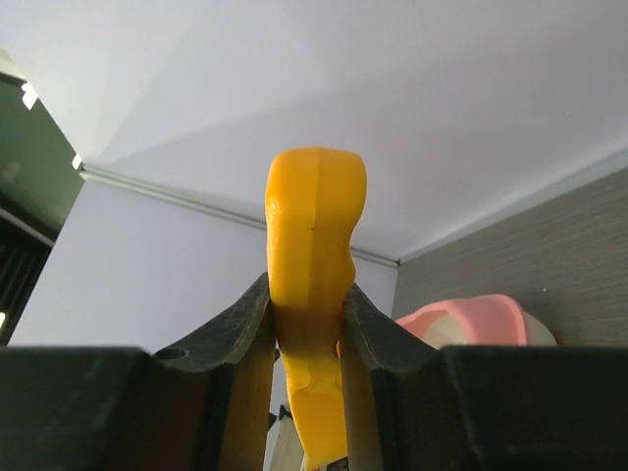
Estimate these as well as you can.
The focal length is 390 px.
[INFO] the handle seen at (312, 254) range from camera: 0.092 m
[INFO] the point at (144, 240) range from camera: 1.081 m
[INFO] depth reading for the point at (320, 320): 0.112 m
[INFO] sensor-to-point at (299, 215) distance: 0.084 m
[INFO] front-most of the point at (344, 121), the point at (287, 272): the point at (287, 272)
[INFO] larger camera distance the point at (491, 83) or the point at (258, 326): the point at (491, 83)
